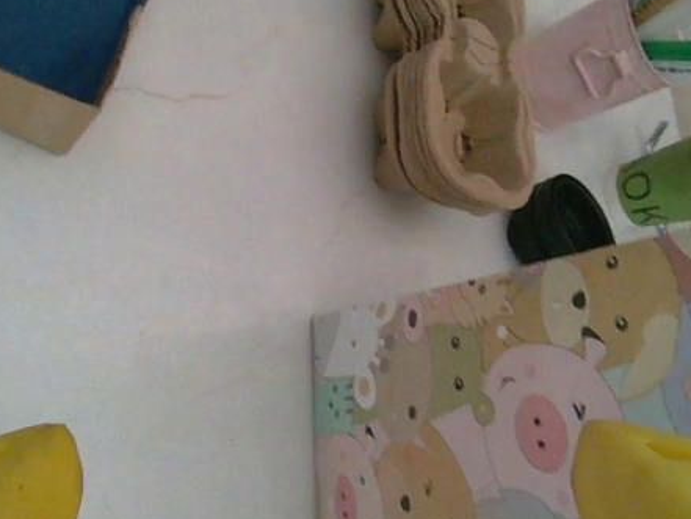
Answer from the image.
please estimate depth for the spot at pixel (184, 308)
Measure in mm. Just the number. 320
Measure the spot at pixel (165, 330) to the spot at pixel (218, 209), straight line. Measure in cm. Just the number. 7.4
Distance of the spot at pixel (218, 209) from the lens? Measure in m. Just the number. 0.343
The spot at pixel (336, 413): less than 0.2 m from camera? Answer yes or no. No.
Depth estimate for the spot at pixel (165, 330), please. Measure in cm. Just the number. 31.1
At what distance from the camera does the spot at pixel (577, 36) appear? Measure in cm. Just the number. 49.9
